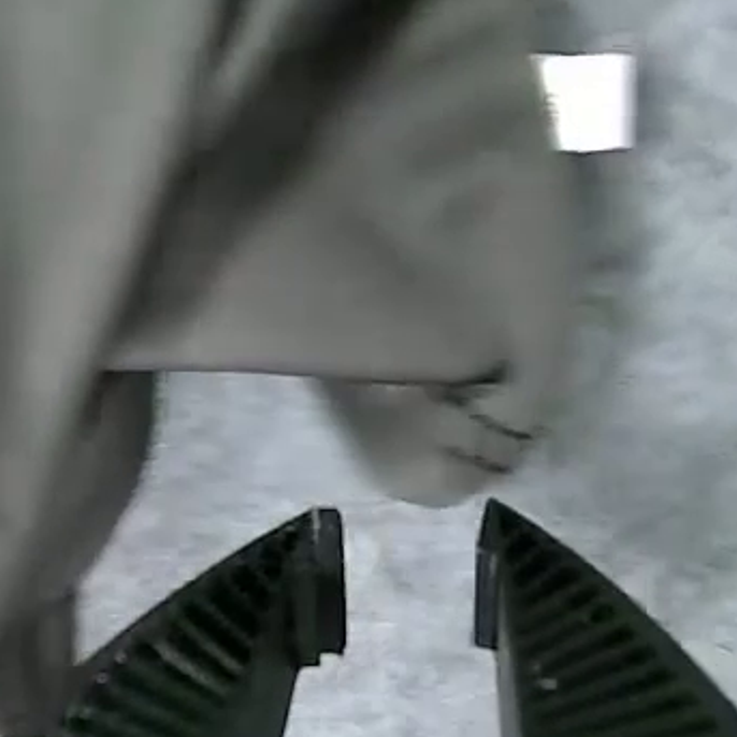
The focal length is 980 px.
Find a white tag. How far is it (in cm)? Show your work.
Position in the image: (585, 104)
Edges: (585, 50), (592, 153)
Apparent span = sqrt((592 - 585)^2 + (153 - 50)^2) = 103 px
Real span: about 1.7 cm
Distance from the camera = focal length * real span / apparent span = 980 * 1.7 / 103 = 16.2 cm
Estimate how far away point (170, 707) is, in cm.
9.3
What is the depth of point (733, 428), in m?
0.17
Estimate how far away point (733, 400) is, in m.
0.17
